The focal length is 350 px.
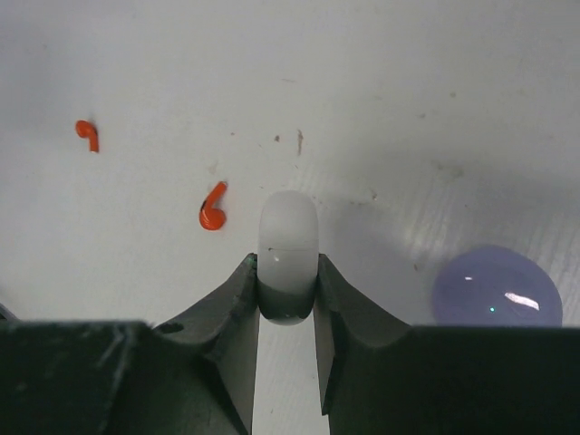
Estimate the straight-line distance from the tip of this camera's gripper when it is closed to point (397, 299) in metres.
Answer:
0.07

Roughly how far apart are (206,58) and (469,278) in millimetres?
221

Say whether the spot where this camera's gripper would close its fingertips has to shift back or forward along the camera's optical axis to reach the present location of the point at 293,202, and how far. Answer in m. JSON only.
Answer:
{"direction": "back", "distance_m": 0.031}

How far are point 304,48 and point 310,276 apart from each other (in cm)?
15.9

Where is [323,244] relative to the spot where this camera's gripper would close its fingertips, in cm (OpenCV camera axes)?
(2.0, -0.4, 5.3)

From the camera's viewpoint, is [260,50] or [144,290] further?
[144,290]

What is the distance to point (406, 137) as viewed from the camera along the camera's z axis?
183mm

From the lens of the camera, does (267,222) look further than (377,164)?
No

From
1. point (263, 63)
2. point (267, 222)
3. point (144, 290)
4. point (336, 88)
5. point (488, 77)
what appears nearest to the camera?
point (267, 222)

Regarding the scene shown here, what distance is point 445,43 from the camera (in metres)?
0.18

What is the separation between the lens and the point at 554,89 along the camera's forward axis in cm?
15.4

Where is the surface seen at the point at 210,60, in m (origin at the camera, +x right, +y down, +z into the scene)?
(-0.057, -0.114, 0.249)

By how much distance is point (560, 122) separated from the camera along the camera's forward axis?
0.15 meters

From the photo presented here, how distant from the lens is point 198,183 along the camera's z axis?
0.25 meters

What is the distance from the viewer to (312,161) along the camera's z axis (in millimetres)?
208

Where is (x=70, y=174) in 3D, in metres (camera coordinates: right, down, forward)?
(-0.205, -0.042, 0.323)

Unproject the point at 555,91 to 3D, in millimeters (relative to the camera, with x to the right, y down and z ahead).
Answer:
(117, -57, 154)

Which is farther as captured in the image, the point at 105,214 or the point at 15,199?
the point at 15,199

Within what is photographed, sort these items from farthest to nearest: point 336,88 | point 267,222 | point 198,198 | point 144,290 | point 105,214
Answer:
1. point 105,214
2. point 144,290
3. point 198,198
4. point 336,88
5. point 267,222

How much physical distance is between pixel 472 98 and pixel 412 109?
0.092ft

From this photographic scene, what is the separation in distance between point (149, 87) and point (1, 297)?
0.29 meters

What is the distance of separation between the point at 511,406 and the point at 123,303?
0.977ft

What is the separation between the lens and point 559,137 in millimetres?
153

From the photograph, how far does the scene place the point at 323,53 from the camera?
208 mm

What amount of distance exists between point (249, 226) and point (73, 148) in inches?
8.31

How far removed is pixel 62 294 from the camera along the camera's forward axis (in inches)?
12.62

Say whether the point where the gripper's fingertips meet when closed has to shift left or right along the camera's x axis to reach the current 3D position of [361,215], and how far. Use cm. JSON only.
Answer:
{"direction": "right", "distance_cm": 3.9}
